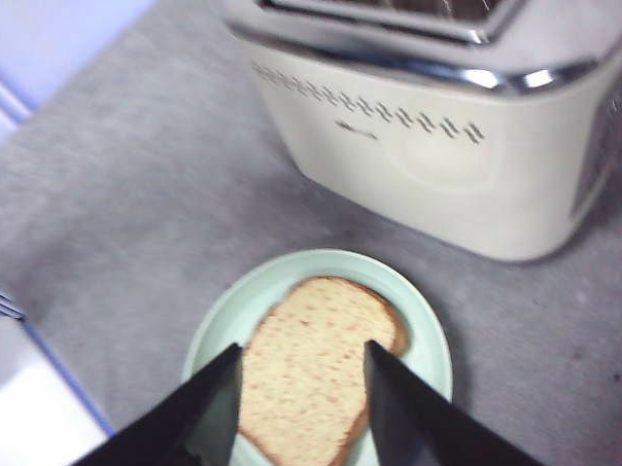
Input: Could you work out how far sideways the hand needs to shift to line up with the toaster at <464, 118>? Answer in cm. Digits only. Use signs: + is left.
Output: -8.3
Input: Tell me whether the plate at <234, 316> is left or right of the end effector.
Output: left
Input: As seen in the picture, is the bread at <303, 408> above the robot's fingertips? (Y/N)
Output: N
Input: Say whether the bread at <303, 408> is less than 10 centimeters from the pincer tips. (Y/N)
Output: N
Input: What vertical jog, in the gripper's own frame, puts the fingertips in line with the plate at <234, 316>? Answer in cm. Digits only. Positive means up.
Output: -12.8
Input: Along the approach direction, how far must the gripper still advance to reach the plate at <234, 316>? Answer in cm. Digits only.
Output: 24.3
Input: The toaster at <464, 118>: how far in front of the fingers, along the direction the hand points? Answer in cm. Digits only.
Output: 14.0
